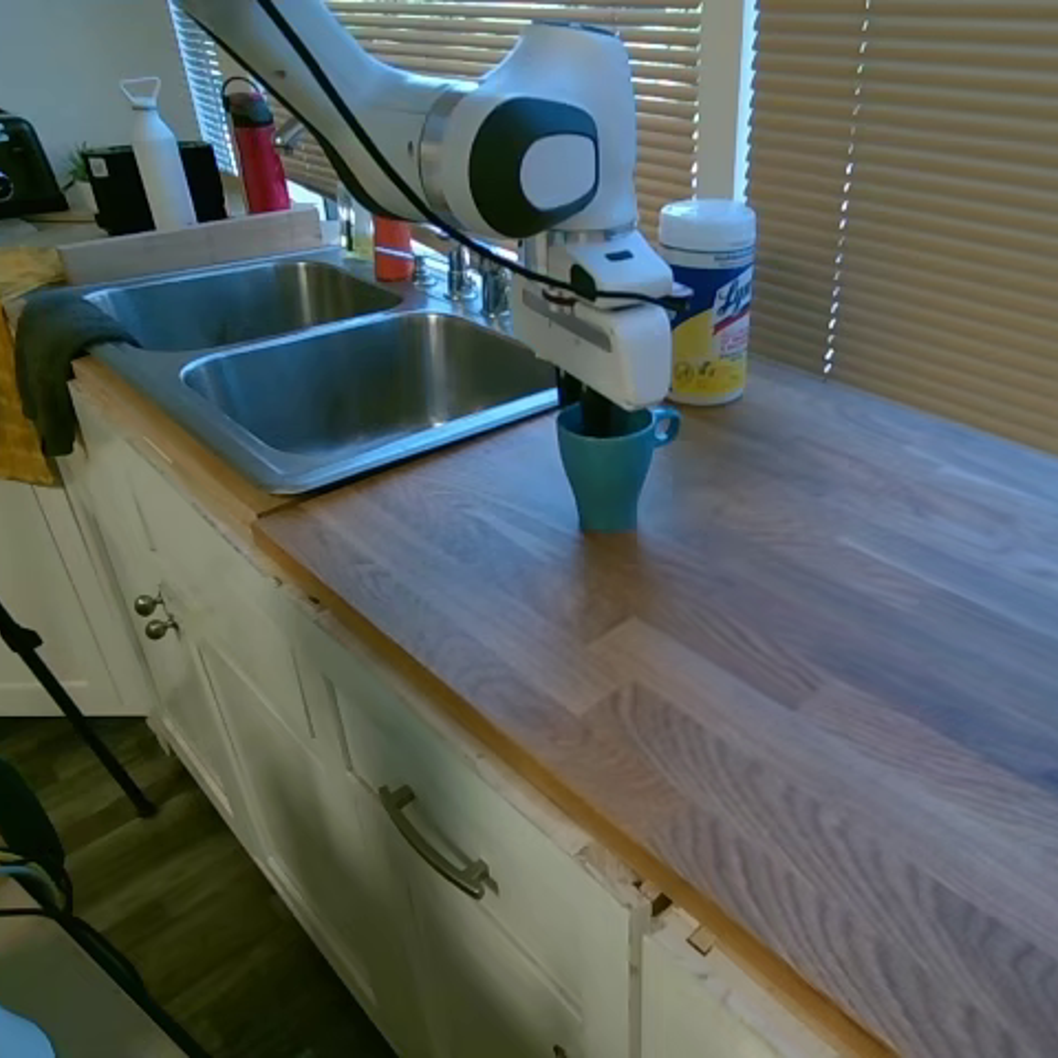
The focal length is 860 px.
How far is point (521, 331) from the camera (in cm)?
75.8
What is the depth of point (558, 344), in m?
0.71
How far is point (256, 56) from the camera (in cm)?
49.5
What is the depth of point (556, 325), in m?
0.70
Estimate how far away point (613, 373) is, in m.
0.65
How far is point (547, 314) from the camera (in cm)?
71.3
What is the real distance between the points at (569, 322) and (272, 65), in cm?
26.6
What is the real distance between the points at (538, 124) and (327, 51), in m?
0.14
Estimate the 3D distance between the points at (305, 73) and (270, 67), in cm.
2.2
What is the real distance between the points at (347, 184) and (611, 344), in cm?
21.4
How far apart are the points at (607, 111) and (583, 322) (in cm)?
15.2
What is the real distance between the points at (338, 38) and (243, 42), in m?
0.07
